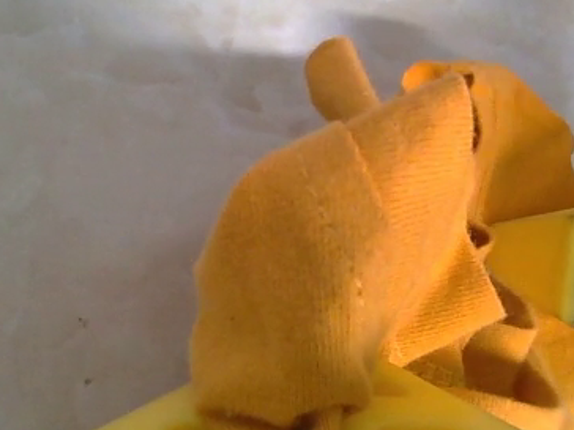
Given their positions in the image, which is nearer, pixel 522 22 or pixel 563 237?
pixel 563 237

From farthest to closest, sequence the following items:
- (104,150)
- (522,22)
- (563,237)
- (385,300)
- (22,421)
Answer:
(522,22), (563,237), (104,150), (22,421), (385,300)

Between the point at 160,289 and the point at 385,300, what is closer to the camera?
the point at 385,300

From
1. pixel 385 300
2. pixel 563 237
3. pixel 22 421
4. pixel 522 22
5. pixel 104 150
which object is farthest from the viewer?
pixel 522 22

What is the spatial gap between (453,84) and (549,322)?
0.472ft

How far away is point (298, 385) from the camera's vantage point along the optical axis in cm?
6.7

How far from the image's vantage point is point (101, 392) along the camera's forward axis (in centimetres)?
15.2

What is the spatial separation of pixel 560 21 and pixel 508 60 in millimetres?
75

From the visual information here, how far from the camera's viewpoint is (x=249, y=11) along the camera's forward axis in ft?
0.66

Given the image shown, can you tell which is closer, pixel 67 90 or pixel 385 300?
pixel 385 300

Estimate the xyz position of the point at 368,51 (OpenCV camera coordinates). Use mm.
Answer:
(31, -63, 233)

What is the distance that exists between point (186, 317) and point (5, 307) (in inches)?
1.80

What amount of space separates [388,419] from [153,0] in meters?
0.14

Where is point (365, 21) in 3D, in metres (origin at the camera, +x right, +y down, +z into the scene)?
(0.030, -0.075, 0.235)

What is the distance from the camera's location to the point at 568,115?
328 millimetres

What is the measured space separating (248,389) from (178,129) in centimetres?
11.8

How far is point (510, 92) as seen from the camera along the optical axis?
0.20 meters

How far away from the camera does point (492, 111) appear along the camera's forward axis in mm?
194

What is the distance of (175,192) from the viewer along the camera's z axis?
17.2 cm

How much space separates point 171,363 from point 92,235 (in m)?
0.04

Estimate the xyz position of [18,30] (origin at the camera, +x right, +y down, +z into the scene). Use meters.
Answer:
(-0.067, -0.046, 0.153)

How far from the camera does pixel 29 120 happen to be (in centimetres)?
15.1

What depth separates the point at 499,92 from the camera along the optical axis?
19.6 centimetres
